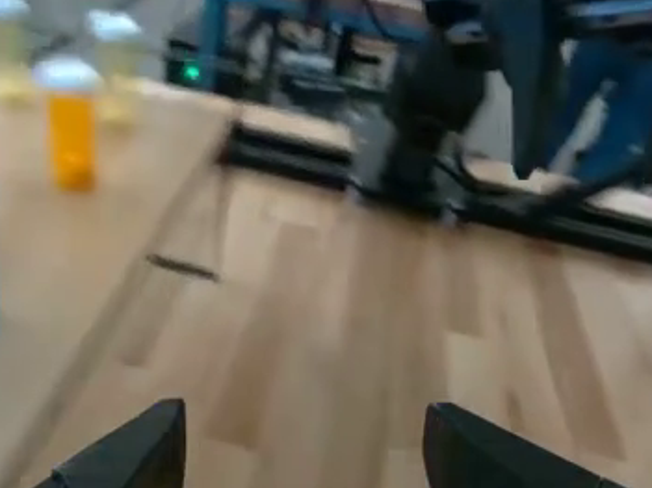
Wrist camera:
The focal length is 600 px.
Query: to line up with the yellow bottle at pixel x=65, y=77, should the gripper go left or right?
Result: left
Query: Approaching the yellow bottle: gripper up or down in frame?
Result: up
